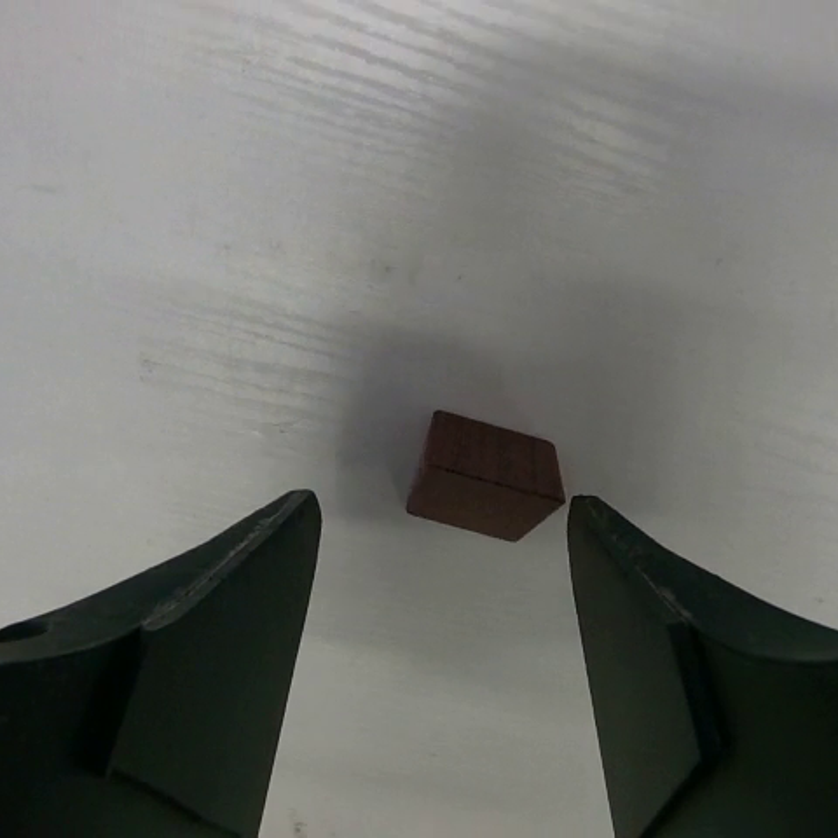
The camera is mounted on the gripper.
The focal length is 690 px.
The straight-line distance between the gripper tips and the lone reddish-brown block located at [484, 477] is 1.2 cm.
